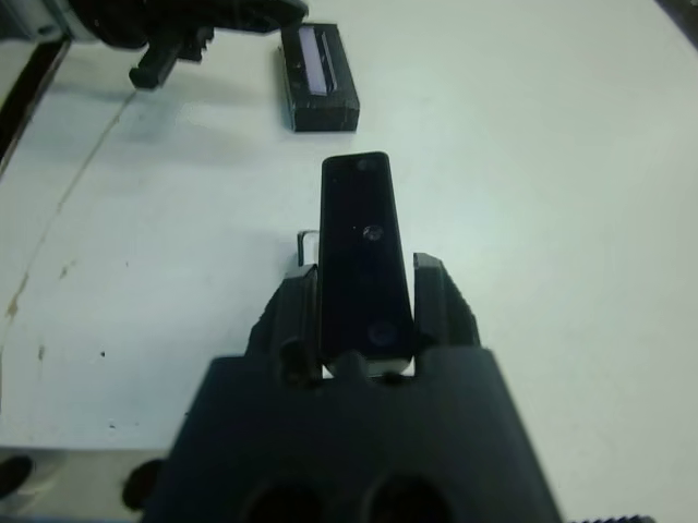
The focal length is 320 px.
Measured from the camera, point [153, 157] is 23.7 cm away.
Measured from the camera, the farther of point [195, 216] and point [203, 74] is point [203, 74].
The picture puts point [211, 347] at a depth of 19.0 cm.
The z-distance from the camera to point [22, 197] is 21.0 cm.
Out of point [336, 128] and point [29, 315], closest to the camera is point [29, 315].
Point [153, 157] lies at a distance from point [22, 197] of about 8.7 cm.
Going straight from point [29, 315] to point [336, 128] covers 24.2 cm.
